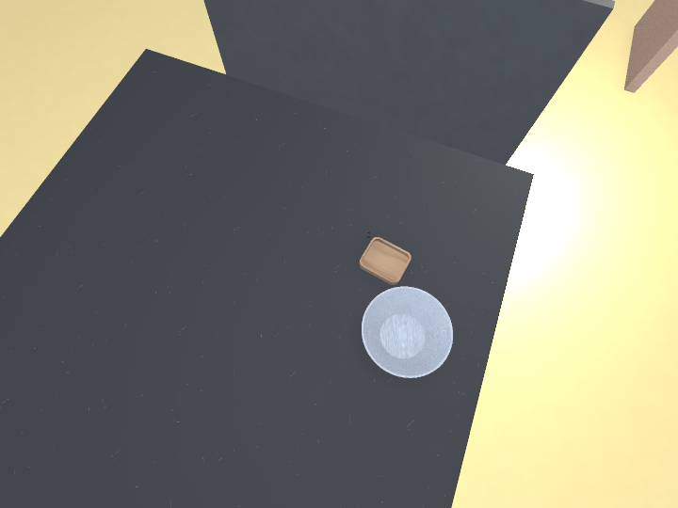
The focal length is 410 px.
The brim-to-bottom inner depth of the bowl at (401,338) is 0.043 meters.
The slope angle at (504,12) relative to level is 90 deg.
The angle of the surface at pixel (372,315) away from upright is 34 deg.
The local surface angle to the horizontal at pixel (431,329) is 54 deg.
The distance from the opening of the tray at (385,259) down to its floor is 0.009 meters.
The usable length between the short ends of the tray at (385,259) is 0.067 meters.
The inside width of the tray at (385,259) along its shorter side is 0.054 meters.
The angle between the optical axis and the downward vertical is 22 deg.
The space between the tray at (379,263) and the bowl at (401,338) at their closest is 0.034 meters.
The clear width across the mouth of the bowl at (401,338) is 0.129 meters.
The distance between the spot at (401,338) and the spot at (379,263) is 0.128 meters.
